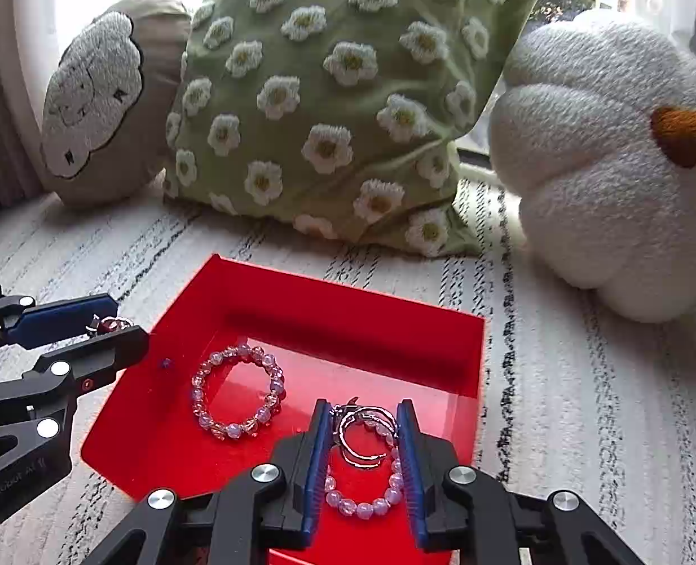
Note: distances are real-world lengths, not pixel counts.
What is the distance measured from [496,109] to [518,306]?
0.668ft

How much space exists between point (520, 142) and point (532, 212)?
68mm

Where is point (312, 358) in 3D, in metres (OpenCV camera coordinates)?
(-0.026, 0.055, 0.247)

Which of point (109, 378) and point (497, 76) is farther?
point (497, 76)

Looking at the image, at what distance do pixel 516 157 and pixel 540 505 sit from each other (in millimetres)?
311

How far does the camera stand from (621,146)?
20.6 cm

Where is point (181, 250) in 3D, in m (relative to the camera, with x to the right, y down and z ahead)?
(-0.180, -0.038, 0.346)

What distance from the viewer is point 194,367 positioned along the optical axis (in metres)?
0.238

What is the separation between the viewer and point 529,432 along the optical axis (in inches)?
8.02

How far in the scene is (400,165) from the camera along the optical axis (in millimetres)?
287

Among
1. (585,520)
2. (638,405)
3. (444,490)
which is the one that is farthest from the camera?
(638,405)

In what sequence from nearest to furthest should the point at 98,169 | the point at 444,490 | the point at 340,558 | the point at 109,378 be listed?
the point at 444,490, the point at 109,378, the point at 340,558, the point at 98,169

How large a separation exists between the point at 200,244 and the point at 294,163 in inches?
5.36

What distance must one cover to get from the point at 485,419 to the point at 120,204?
536mm

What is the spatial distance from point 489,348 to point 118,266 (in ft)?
1.278

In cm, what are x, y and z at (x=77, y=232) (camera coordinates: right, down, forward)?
(-39.7, -8.6, 39.3)

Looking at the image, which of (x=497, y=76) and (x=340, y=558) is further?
(x=497, y=76)

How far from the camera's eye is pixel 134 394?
17.7 cm

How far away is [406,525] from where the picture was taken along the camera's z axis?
0.162 meters

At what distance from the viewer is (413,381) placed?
0.769 ft

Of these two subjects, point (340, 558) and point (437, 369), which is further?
point (437, 369)

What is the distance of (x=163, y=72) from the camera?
0.352m

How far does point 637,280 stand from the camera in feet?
0.755
